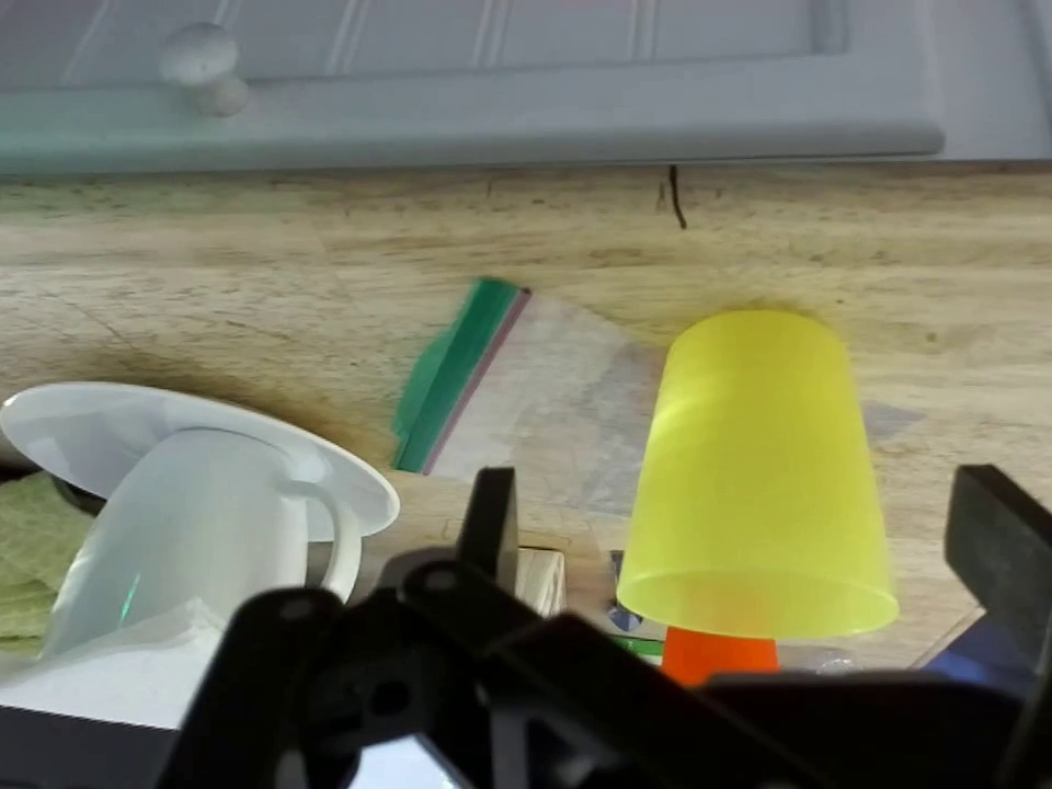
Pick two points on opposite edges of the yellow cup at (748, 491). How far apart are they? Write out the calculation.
Actual size: about 7.1 cm
Edge pixels: (631, 512), (874, 470)
Size in pixels = sqrt((874 - 631)^2 + (512 - 470)^2) = 247 px
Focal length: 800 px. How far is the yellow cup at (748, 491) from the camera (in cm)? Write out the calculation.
Depth = focal length * actual size / size in pixels = 800 * 7.1 / 247 = 23.0 cm
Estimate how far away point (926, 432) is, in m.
0.30
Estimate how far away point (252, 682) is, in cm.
9.4
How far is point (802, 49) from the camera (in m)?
0.25
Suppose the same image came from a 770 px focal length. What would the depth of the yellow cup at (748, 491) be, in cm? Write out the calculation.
Depth = focal length * actual size / size in pixels = 770 * 7.1 / 247 = 22.1 cm
